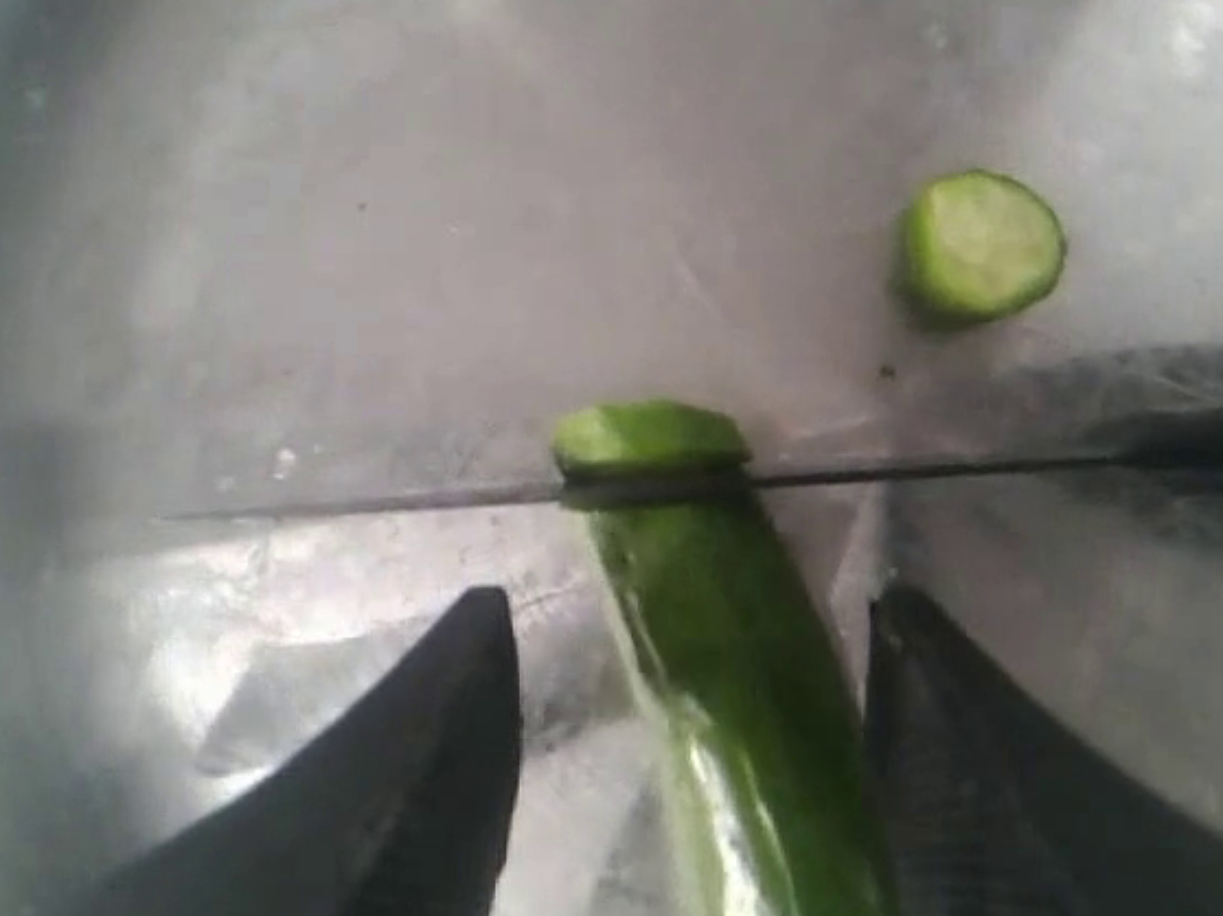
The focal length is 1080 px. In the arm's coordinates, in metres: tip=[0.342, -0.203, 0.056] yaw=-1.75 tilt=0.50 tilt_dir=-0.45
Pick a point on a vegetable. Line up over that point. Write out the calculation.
Vegetable: pixel (741, 779)
Spot straight below the gripper: (697, 665)
Error right in the picture ≈ 0.004 m
Error up in the picture ≈ -0.011 m
Picture right, in the arm's axes = (cos(yaw), sin(yaw)) = (cos(-1.75), sin(-1.75)) = (-0.178, -0.984)
Picture up, in the arm's axes = (-sin(yaw), cos(yaw)) = (0.984, -0.178)
Move = error right × picture right + error up × picture up = 0.004 × (-0.178, -0.984) + (-0.011) × (0.984, -0.178) = (-0.012, -0.002) m
Target = tip + move = (0.342, -0.203) + (-0.012, -0.002) = (0.330, -0.205) m
Length of the move = √((-0.012)² + (-0.002)²) = 0.012 m
Lined up already (within 0.02 m)? 0.012 < 0.02, so yes
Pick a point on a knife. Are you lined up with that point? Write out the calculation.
Knife: pixel (972, 467)
Spot straight below the gripper: (697, 665)
Error right in the picture ≈ 0.045 m
Error up in the picture ≈ 0.023 m
Picture right, in the arm's axes = (cos(yaw), sin(yaw)) = (cos(-1.75), sin(-1.75)) = (-0.178, -0.984)
Picture up, in the arm's axes = (-sin(yaw), cos(yaw)) = (0.984, -0.178)
Move = error right × picture right + error up × picture up = 0.045 × (-0.178, -0.984) + 0.023 × (0.984, -0.178) = (0.015, -0.048) m
Target = tip + move = (0.342, -0.203) + (0.015, -0.048) = (0.357, -0.251) m
Length of the move = √(0.015² + (-0.048)²) = 0.050 m
Lined up (within 0.02 m)? 0.050 ≥ 0.02, so no
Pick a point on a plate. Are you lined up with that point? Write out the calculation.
Plate: pixel (316, 165)
Spot straight below the gripper: (697, 665)
Error right in the picture ≈ -0.049 m
Error up in the picture ≈ 0.064 m
Picture right, in the arm's axes = (cos(yaw), sin(yaw)) = (cos(-1.75), sin(-1.75)) = (-0.178, -0.984)
Picture up, in the arm's axes = (-sin(yaw), cos(yaw)) = (0.984, -0.178)
Move = error right × picture right + error up × picture up = -0.049 × (-0.178, -0.984) + 0.064 × (0.984, -0.178) = (0.072, 0.037) m
Target = tip + move = (0.342, -0.203) + (0.072, 0.037) = (0.414, -0.166) m
Length of the move = √(0.072² + 0.037²) = 0.081 m
Lined up (within 0.02 m)? 0.081 ≥ 0.02, so no
